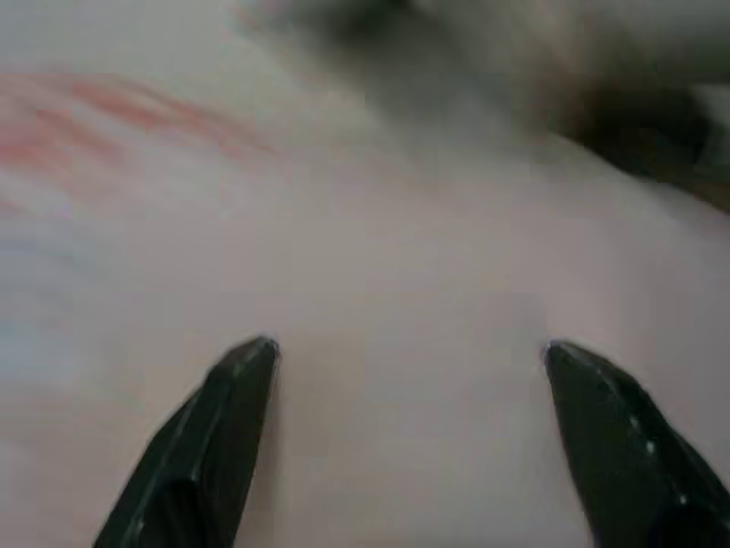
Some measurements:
(1) In terms of distance to the camera, which is greater: the point at x=83, y=115 or the point at x=592, y=483? Answer in a sentence.
Solution: The point at x=83, y=115 is deeper.
(2) whether the point at x=128, y=493 is farther from the viewer than the point at x=594, y=438
Return a boolean.
Solution: False
(3) Tell me how far it is between the point at x=83, y=115 and the point at x=645, y=478. (Unit: cm) Round it. Answer in a sentence.
Solution: The distance is about 19 centimeters.
(4) How far is the point at x=632, y=444 from me, looking through this camera in cm? Round it. Tell me briefly.
Solution: Close to 8 centimeters.
(5) How far does the point at x=225, y=451 lie from the point of view of this shot in cm? Round it. Answer in a sentence.
Solution: It's about 8 centimeters away.
(6) how far apart the point at x=128, y=493 and the point at x=632, y=444
(Unit: cm) Round it. Tell me briefly.
Solution: About 8 centimeters.
